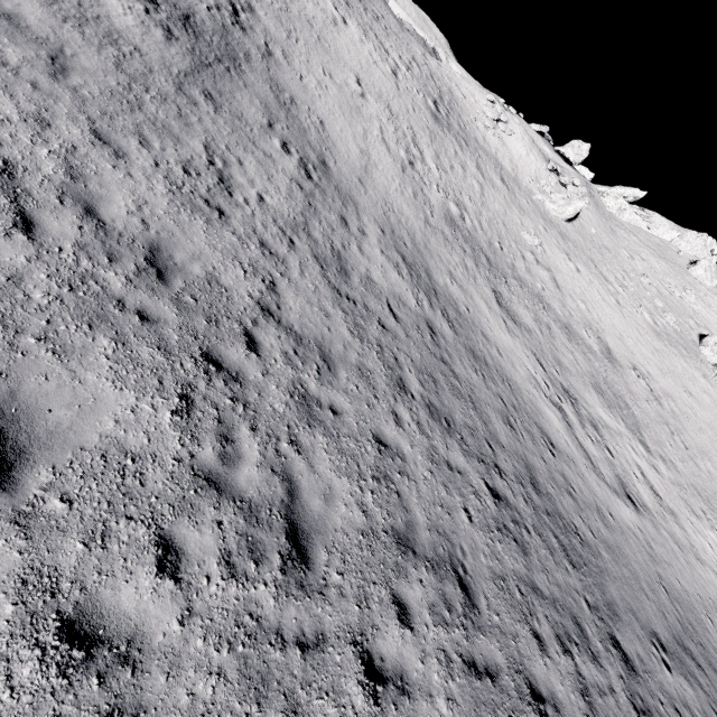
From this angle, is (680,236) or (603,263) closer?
(603,263)

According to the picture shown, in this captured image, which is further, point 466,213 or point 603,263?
point 603,263

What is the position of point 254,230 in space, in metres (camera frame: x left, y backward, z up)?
(2.80, -9.67, 3.46)

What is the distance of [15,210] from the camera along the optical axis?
5.95 meters

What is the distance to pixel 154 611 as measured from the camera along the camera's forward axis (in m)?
4.36

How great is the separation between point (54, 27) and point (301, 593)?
1363 centimetres

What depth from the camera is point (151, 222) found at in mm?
7621

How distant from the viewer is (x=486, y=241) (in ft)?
77.0

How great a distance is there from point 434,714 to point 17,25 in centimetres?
1595

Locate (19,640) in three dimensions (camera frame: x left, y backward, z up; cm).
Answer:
(342, -362, -285)

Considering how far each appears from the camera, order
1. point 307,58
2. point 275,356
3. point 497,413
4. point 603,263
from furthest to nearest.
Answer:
point 603,263 > point 307,58 > point 497,413 > point 275,356

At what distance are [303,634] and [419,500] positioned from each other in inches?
148

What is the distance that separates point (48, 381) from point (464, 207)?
24.2 meters

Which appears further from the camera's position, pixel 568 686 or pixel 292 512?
pixel 568 686

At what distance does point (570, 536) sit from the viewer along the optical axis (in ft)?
37.3

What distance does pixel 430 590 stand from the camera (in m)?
6.98

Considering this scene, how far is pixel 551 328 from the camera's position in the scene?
73.5 feet

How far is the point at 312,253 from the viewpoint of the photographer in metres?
10.9

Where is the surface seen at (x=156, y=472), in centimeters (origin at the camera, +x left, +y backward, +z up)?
(292, -517, -164)

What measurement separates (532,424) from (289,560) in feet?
39.0

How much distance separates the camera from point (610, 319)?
28250 mm

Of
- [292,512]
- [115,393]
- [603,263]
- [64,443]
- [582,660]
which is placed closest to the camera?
[64,443]

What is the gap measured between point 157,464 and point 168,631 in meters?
2.07
